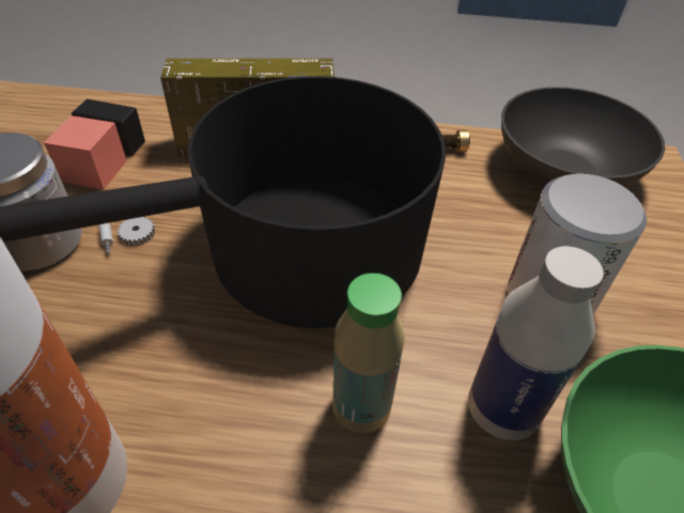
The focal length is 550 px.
> Can you tell if the surface at (244, 293) is more than 0.26 metres away from the camera?
yes
> distance camera the surface at (301, 151)
Give it in metres.
That's 0.553 metres.
> If I'm looking through this camera, how far away is the surface at (350, 214)? Give it in metres.
Looks like 0.540 metres.
